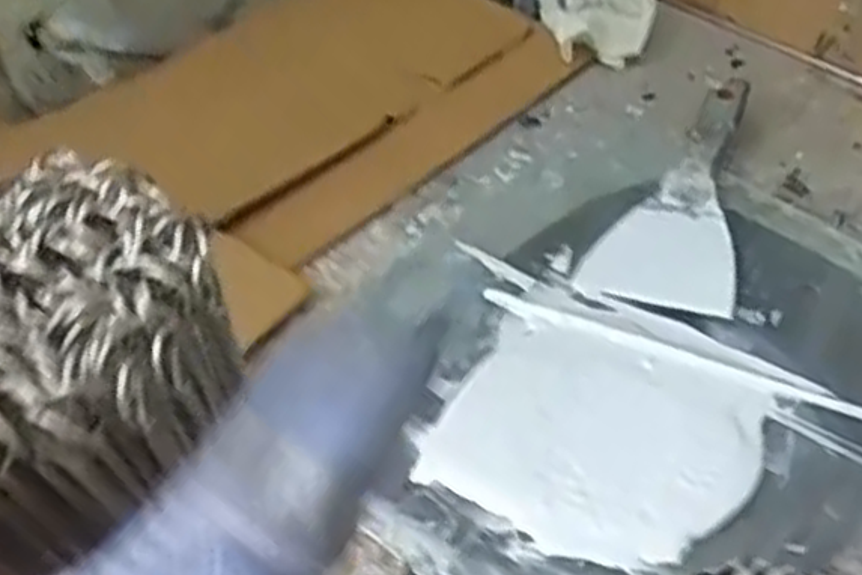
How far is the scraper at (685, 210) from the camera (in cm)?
70.3
